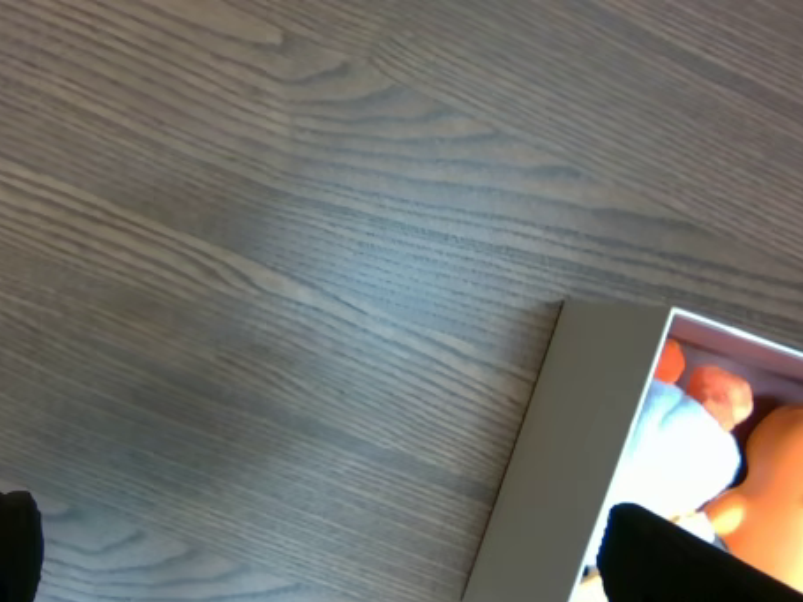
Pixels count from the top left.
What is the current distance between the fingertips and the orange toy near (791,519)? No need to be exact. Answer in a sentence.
The Euclidean distance from the gripper fingertips to the orange toy near (791,519) is 33 cm.

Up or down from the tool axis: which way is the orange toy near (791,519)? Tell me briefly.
You'd move down.

